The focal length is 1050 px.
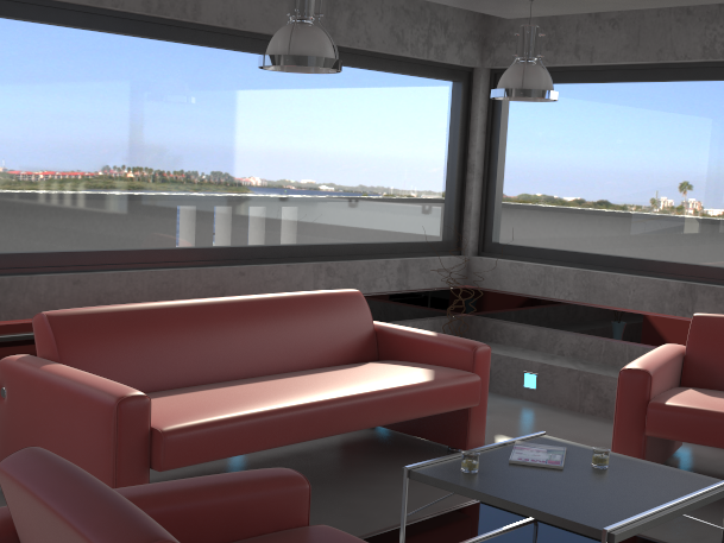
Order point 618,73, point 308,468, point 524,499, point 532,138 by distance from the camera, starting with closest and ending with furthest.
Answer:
point 524,499
point 308,468
point 618,73
point 532,138

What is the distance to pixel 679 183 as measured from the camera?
7536mm

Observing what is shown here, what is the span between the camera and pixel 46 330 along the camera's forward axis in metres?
4.99

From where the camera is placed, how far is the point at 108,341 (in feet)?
16.9

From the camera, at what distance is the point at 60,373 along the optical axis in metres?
4.65

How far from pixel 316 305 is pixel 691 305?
107 inches

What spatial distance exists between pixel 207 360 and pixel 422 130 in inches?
132

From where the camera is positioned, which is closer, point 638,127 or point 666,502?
point 666,502

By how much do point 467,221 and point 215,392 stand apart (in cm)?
389

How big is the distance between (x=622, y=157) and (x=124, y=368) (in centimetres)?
427

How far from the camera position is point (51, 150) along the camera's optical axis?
5908mm

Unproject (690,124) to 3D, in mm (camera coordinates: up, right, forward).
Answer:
(1021, 2278, 7469)

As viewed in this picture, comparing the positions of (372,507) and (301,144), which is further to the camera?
(301,144)

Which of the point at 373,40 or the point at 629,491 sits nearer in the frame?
the point at 629,491

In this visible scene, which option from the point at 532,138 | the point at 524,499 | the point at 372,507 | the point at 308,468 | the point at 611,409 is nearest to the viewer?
the point at 524,499

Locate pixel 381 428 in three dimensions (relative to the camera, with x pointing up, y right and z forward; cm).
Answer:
(-100, 12, 670)

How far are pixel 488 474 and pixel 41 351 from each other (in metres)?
2.23

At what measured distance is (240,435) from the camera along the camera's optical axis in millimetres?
4696

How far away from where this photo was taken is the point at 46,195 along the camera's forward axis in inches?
233

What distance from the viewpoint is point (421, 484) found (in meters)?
5.56

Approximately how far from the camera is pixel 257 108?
22.9 feet

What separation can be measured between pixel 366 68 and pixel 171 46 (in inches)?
66.8

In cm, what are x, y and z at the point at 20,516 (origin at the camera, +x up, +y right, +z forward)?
(-63, -88, 266)
